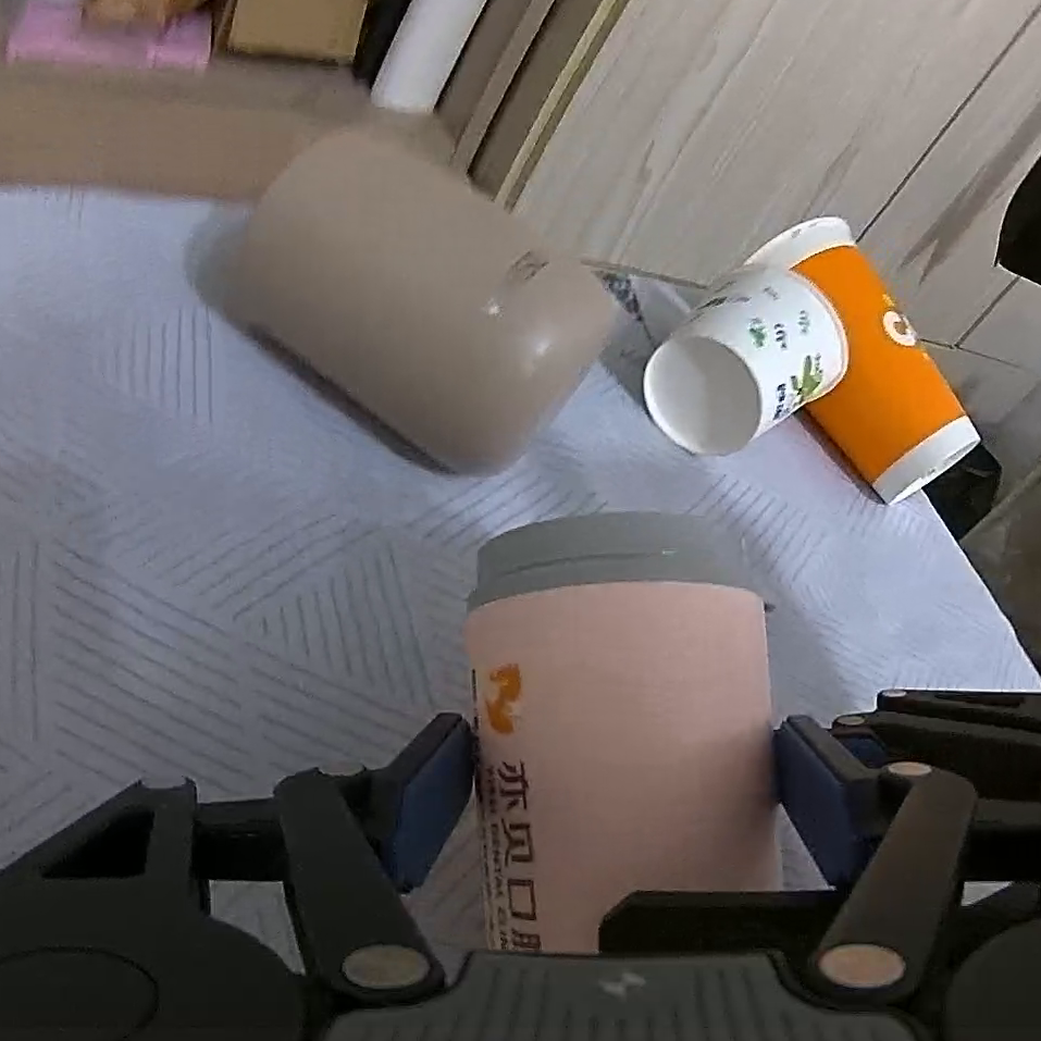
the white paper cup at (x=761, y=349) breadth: 5.8 centimetres.
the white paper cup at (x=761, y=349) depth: 30.2 centimetres.
